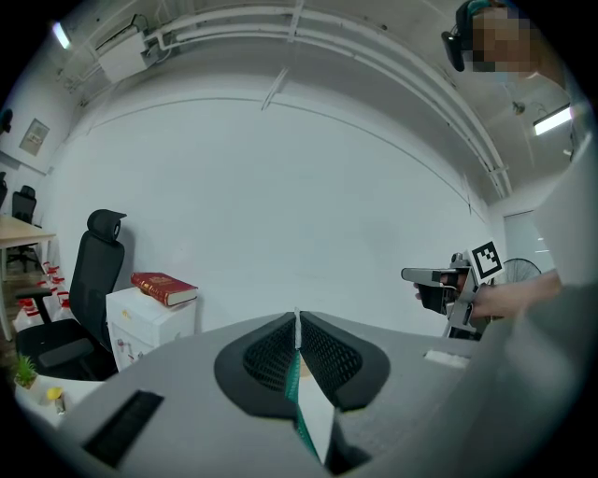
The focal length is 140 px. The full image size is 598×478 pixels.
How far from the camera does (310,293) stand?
682mm

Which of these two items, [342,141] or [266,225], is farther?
[342,141]

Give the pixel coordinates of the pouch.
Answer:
[291,383]

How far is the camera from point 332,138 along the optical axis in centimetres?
81.6

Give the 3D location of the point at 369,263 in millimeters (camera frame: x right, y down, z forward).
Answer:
(406, 138, 752)

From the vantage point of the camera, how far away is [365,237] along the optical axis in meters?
0.766

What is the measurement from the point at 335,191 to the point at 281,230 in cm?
38.0

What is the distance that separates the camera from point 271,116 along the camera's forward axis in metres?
0.769

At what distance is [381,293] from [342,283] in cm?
28.3

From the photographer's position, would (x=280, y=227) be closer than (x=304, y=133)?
Yes

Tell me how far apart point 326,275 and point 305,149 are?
2.440 feet

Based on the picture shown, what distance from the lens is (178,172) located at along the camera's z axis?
637mm

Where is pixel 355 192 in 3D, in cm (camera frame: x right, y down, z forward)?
(34.2, -28.2, 78.9)

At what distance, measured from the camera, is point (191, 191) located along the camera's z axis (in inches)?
25.22

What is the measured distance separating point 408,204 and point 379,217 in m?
0.327

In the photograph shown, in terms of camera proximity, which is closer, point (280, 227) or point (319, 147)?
point (280, 227)

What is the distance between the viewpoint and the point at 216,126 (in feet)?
2.301

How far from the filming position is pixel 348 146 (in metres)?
0.831
